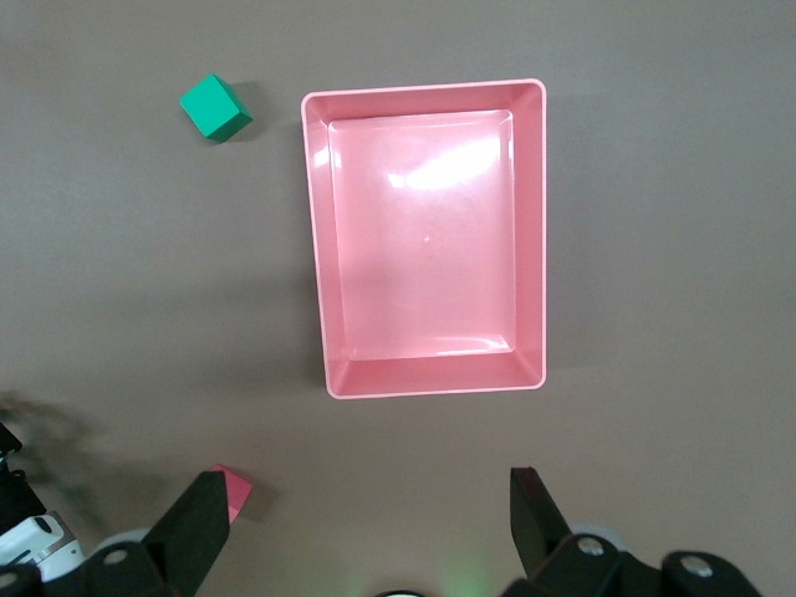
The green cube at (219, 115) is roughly 56 millimetres across.
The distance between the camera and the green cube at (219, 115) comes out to 523 millimetres.
